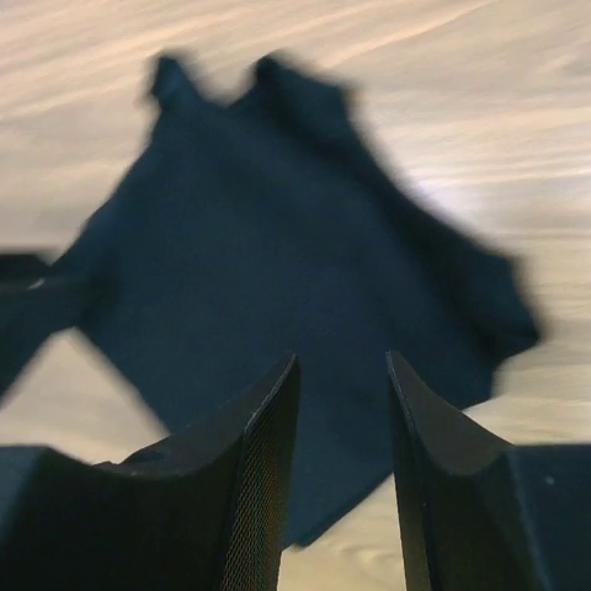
### The black cloth seen at (x=255, y=239): left or right of the hand?
left

### How far must the jaws travel forward to reach the level of the black cloth seen at (x=255, y=239)?
5.1 inches

